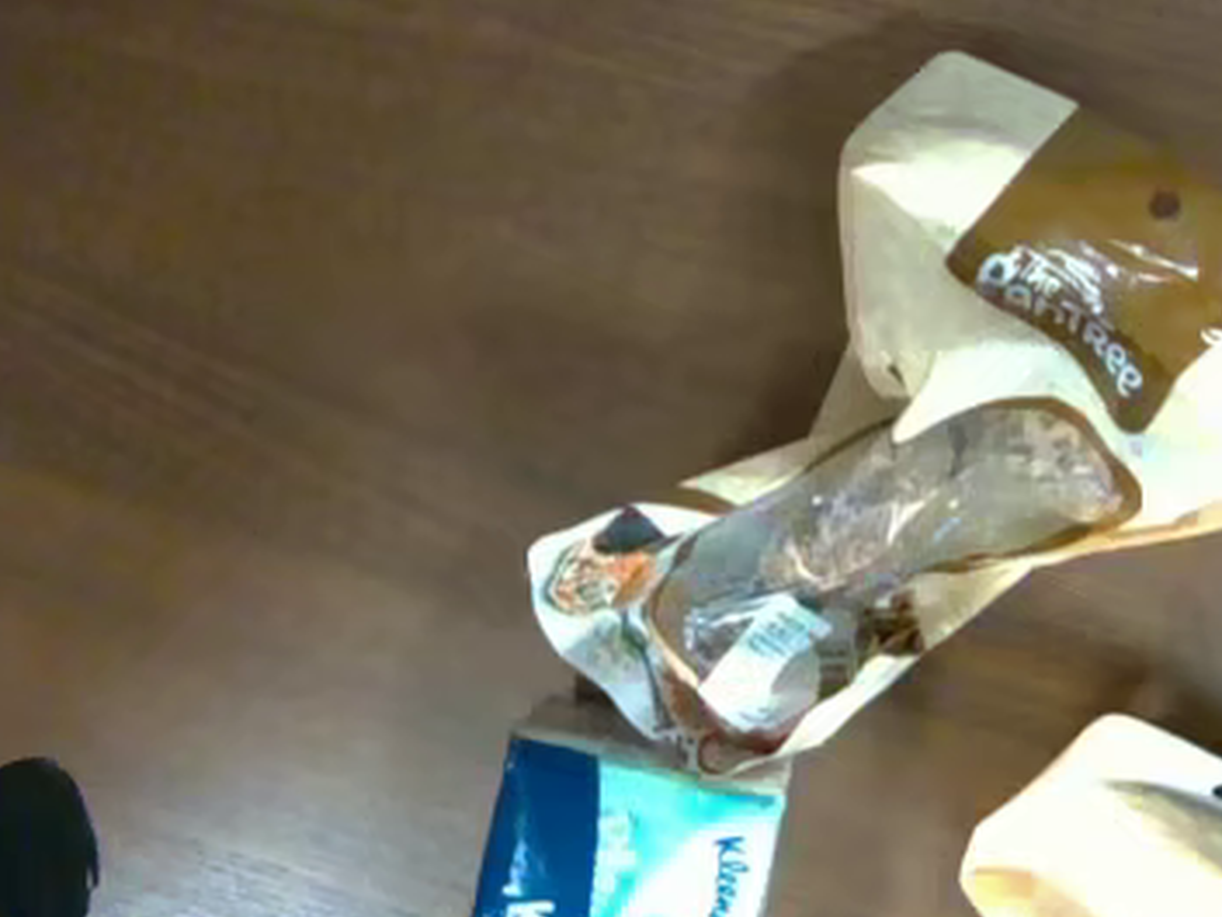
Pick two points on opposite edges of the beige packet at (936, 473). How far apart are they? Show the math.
Real size ≈ 19.8 cm
Opposite edges: (672, 738), (1220, 191)
Size in pixels = √((1220 − 672)² + (738 − 191)²) = 774 px
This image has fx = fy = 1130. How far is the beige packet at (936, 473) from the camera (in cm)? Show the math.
Depth = focal length × real size ÷ size in pixels = 1130 × 19.8 ÷ 774 = 28.9 cm
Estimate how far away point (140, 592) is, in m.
0.37
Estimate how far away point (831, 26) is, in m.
0.34
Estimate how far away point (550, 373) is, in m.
0.35
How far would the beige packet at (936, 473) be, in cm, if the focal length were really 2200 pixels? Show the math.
Depth = focal length × real size ÷ size in pixels = 2200 × 19.8 ÷ 774 = 56.3 cm
